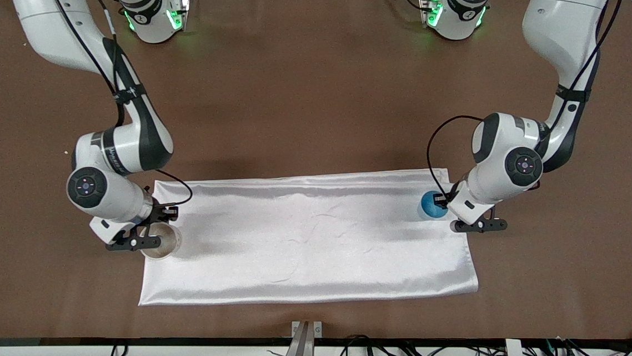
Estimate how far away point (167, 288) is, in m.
0.999
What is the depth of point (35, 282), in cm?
101.4
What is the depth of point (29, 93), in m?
1.228
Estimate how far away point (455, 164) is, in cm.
110.2
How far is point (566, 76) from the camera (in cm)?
67.6
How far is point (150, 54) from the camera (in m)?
1.267
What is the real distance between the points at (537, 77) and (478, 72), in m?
0.189
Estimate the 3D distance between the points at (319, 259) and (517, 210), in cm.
58.8
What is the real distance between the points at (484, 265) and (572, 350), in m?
0.287
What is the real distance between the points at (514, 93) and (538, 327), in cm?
69.0
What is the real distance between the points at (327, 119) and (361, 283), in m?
0.500
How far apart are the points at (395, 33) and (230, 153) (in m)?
0.705
